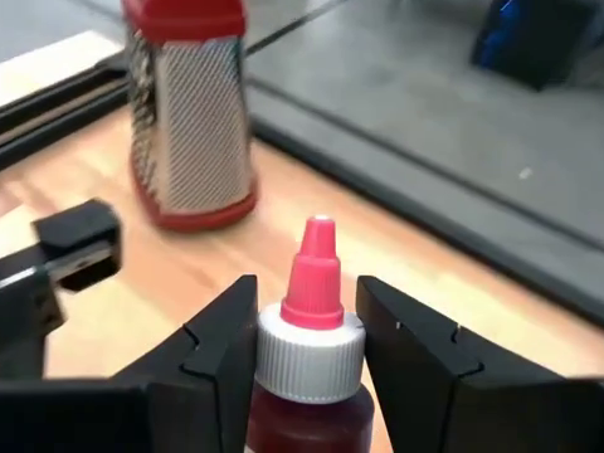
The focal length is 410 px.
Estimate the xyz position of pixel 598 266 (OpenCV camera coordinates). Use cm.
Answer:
(114.9, 15.4, 166.6)

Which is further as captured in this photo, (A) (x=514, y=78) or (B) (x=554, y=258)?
(A) (x=514, y=78)

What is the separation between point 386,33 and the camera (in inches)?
107.61

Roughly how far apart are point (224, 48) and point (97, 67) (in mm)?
327

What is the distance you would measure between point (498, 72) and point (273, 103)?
4.843 feet

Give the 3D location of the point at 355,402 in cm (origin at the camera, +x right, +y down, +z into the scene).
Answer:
(1.2, 4.1, 9.7)

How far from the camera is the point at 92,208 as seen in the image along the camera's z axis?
182 millimetres

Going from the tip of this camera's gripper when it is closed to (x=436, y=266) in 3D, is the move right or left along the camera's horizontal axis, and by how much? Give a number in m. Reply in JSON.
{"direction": "right", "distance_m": 0.132}

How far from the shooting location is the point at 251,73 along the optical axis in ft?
7.135

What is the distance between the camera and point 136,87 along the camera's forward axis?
0.325 meters

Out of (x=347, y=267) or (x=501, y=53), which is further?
(x=501, y=53)

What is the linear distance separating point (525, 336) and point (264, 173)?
1.008 feet

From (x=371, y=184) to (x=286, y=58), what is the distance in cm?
208.9

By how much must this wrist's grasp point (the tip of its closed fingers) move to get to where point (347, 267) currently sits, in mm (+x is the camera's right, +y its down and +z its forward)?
(41, 22, 295)

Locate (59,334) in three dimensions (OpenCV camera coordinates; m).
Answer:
(-0.196, 0.087, 0.316)

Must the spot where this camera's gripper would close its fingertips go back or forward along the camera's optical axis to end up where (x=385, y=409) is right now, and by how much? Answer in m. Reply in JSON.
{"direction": "back", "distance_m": 0.022}

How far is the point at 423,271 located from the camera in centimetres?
41.8

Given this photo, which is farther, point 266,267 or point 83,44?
point 83,44

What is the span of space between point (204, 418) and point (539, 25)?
2.842 meters

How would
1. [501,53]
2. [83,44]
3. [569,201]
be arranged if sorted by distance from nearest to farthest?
[83,44] → [569,201] → [501,53]

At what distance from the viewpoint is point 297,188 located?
0.464 metres

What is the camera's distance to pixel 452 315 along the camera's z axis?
391 millimetres

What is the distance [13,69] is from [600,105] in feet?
9.692

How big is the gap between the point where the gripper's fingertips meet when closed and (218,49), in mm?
234

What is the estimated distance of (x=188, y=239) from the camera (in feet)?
1.295

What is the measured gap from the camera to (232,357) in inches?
2.67

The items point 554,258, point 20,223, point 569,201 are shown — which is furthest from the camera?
point 569,201
